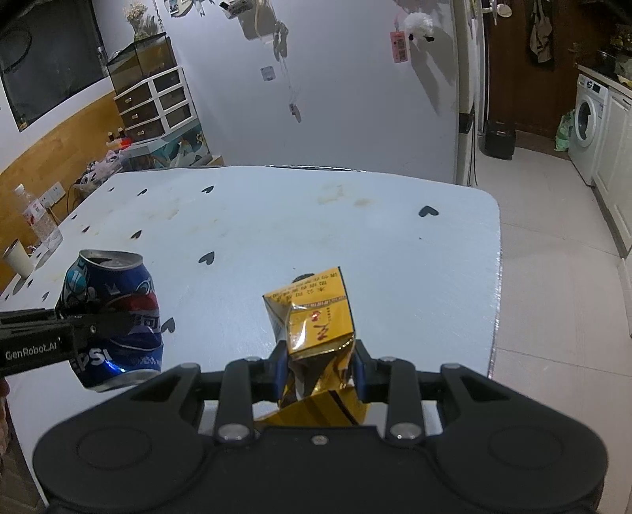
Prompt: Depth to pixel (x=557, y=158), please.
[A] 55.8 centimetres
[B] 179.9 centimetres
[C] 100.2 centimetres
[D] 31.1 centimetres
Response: B

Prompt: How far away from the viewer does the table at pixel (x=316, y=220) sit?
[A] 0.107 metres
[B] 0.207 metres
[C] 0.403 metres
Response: C

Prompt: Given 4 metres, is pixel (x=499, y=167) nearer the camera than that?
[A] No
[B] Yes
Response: B

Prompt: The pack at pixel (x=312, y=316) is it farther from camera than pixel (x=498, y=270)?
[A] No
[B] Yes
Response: A

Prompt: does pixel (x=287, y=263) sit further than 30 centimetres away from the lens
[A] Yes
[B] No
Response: A

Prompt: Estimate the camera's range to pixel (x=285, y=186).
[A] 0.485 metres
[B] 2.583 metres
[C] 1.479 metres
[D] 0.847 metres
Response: A

